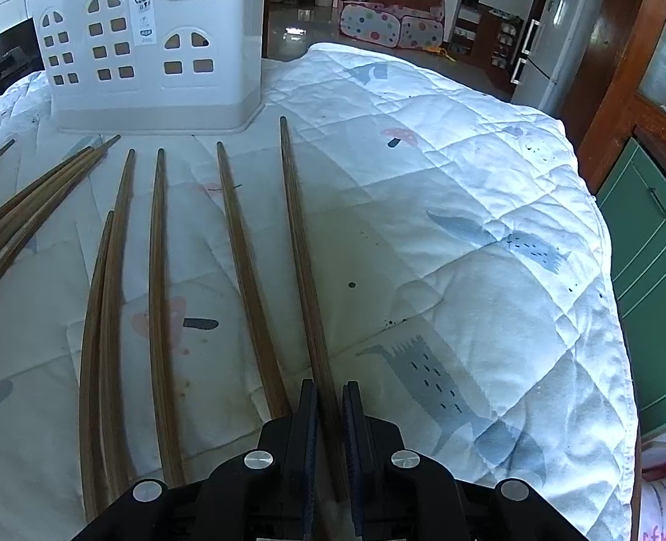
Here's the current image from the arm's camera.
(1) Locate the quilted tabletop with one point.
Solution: (472, 256)
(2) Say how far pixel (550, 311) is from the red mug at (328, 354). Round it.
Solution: I don't see any red mug in this image.
